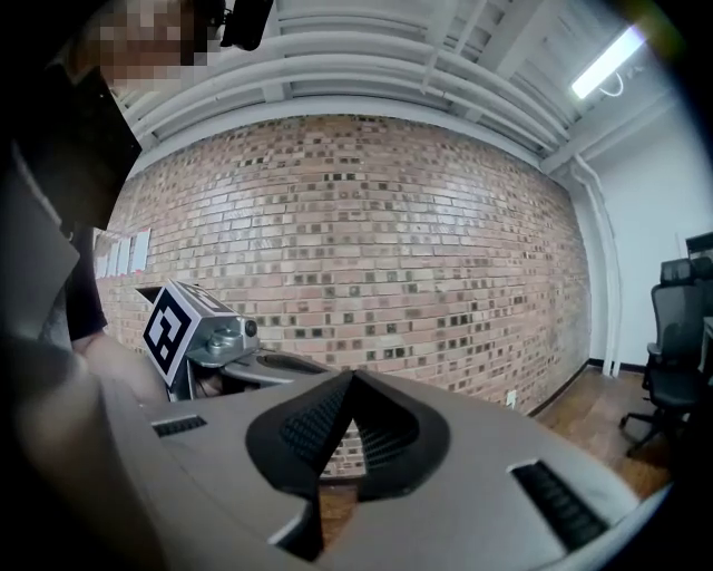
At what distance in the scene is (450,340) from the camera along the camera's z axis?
2.484 ft

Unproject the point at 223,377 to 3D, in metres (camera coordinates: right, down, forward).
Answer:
(-0.105, 0.075, 0.103)

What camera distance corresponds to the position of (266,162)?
777 millimetres

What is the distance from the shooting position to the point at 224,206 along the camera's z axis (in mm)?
733

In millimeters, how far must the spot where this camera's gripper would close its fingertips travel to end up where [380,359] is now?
692

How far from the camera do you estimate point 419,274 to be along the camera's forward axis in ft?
2.552

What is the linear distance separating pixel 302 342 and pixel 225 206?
2.714 feet

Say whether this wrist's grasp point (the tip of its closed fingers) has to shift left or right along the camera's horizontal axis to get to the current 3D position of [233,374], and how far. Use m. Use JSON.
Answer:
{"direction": "left", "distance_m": 0.084}

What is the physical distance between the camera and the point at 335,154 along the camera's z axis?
0.814 metres

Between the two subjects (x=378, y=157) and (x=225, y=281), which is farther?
(x=378, y=157)

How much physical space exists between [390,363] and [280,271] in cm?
65.7

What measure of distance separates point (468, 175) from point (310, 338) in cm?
136.9

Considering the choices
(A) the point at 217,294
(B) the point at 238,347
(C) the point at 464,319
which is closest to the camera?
(B) the point at 238,347

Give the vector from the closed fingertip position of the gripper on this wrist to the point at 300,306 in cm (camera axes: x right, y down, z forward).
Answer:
(-23.8, 4.7, 61.3)

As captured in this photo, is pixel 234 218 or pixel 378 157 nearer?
pixel 234 218

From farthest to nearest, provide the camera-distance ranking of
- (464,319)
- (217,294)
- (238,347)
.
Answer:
(464,319), (217,294), (238,347)

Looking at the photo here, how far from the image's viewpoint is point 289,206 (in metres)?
0.761

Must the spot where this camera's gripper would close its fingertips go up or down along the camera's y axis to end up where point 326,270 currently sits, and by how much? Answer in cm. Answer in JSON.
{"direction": "up", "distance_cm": 11.2}

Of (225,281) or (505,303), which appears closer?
(225,281)

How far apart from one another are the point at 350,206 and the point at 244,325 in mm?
769

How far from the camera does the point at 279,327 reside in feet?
2.303

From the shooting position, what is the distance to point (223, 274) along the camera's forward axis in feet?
2.300

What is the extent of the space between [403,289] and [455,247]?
0.382 metres

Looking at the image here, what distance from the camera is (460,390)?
733mm

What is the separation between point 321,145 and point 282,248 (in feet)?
2.180

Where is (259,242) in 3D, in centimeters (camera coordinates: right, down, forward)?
(-46.3, -19.7, 73.2)

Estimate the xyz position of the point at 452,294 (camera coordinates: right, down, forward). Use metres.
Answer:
(0.493, 0.058, 0.783)
